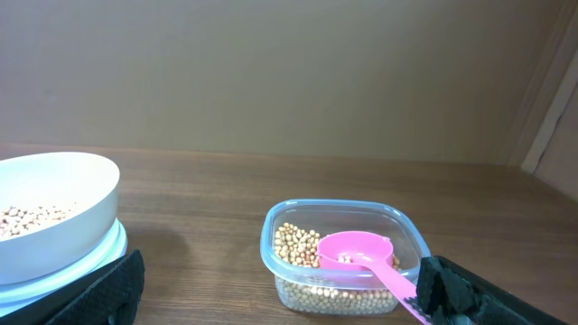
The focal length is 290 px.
<question>Side offset from my fingertips to the pink scoop at (359,245)?
(A) left by 7.8 centimetres (B) right by 7.8 centimetres</question>
<answer>B</answer>
<question>Is the white bowl at (59,177) further left than the gripper is?
(A) Yes (B) No</question>
<answer>A</answer>
<question>Range to the white bowl at (59,177)?
(A) 76.4 centimetres (B) 35.2 centimetres</question>
<answer>B</answer>
<question>How far away along the pointing direction is the pink scoop at (359,245) from the gripper fingertips?
(A) 17.6 centimetres (B) 8.3 centimetres (C) 37.3 centimetres (D) 78.8 centimetres</question>
<answer>A</answer>
